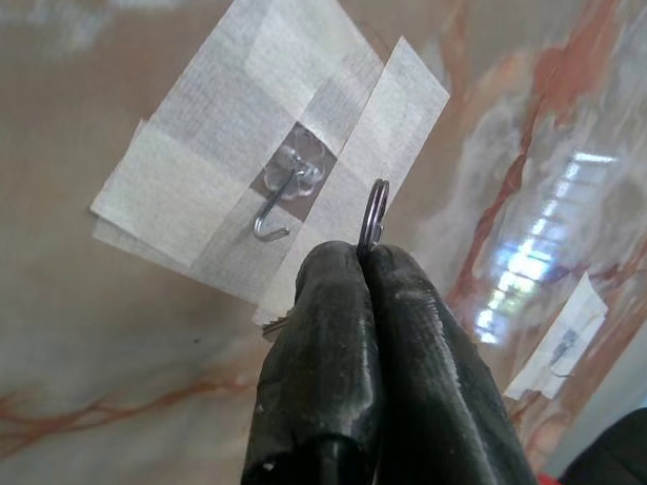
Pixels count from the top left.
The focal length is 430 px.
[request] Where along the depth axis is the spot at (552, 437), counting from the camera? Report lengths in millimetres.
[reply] around 439 mm
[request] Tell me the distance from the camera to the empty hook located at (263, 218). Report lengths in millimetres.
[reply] around 131 mm
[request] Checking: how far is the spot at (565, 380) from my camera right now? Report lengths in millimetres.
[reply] around 379 mm
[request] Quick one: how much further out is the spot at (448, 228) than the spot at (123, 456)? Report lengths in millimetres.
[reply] around 47 mm
